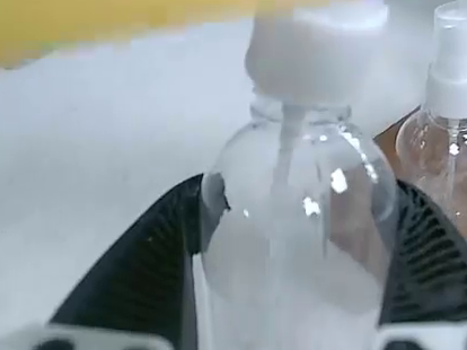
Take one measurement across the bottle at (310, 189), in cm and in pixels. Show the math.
Real span ~ 4.4 cm
Endpoints: (201, 193), (397, 186)
Apparent span = sqrt((397 - 201)**2 + (193 - 186)**2) = 196 px
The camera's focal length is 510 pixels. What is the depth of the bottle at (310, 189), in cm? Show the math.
Depth = focal length * real span / apparent span = 510 * 4.4 / 196 = 11.4 cm
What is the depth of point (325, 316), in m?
0.12
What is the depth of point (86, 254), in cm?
30.6
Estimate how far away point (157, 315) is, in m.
0.09
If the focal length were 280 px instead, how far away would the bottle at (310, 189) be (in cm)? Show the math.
Depth = focal length * real span / apparent span = 280 * 4.4 / 196 = 6.3 cm
